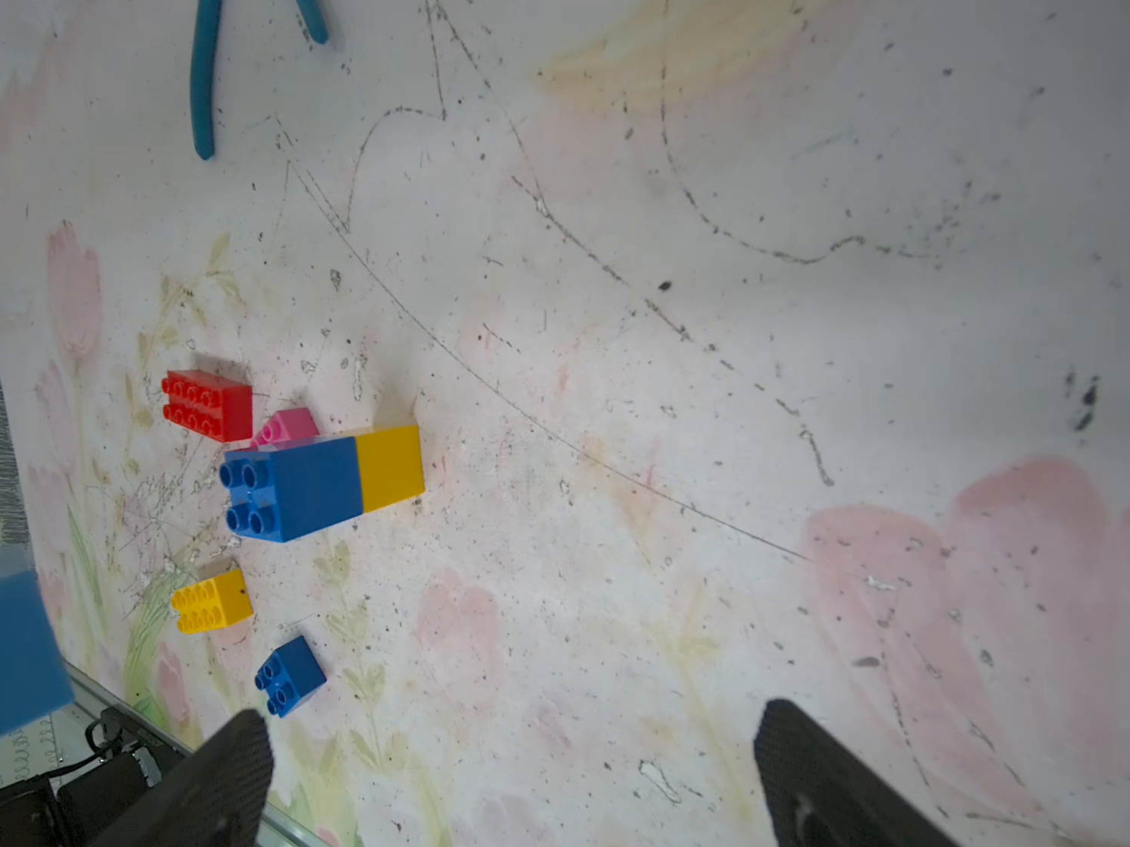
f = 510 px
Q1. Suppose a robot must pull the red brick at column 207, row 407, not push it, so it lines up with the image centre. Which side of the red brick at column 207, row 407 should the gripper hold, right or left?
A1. Right

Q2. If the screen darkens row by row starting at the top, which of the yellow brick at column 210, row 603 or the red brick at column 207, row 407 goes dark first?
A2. The red brick

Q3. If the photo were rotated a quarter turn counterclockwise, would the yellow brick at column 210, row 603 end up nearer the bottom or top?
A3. Bottom

